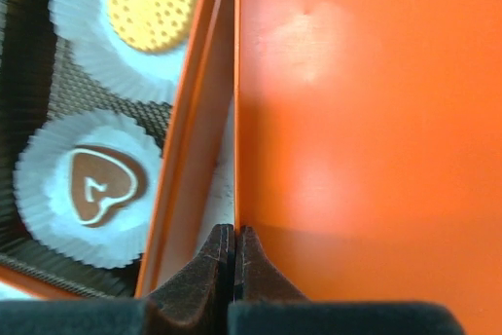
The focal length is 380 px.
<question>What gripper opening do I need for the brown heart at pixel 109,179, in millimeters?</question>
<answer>45</answer>
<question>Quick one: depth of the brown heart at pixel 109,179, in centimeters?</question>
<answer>21.2</answer>
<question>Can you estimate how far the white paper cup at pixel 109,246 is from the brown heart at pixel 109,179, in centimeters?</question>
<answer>4.1</answer>
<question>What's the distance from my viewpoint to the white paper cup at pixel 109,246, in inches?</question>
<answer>8.7</answer>
